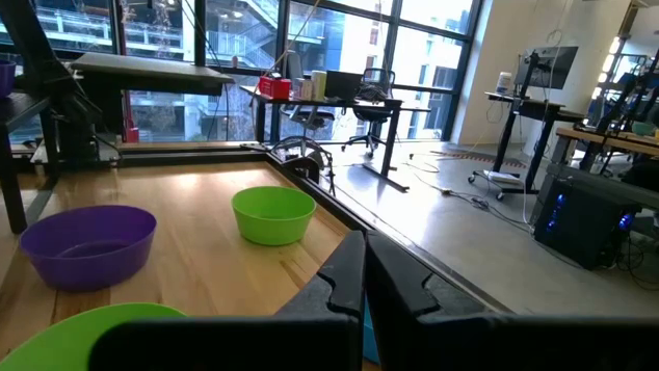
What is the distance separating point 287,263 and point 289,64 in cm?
325.8

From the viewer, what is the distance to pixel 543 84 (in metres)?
3.135

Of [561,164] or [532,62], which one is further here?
[532,62]

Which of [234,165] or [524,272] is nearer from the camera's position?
[234,165]

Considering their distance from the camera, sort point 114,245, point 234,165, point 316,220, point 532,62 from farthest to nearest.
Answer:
1. point 532,62
2. point 234,165
3. point 316,220
4. point 114,245

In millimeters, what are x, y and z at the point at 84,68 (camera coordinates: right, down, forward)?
(-702, -336, 964)

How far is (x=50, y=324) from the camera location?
0.291 m

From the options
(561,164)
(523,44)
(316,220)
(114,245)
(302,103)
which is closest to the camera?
(114,245)

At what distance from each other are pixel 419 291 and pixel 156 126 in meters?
3.672

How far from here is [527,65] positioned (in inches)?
125.21

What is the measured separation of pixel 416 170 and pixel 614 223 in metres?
2.024

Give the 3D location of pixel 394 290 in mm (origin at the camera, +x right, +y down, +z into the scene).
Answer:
(14, 22, 70)

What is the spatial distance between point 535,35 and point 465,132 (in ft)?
5.497

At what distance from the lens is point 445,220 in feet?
9.052

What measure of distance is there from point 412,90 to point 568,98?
2257 millimetres

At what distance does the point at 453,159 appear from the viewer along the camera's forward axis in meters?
4.648

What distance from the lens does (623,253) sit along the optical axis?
2527mm

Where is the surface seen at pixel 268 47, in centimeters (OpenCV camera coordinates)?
(-65.0, -147.9, 360.3)

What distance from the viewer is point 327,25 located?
3873 millimetres

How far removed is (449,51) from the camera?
4.913m

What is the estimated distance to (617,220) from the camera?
2181 millimetres

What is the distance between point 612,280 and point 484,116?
359.6 cm

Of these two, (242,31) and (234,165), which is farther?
(242,31)
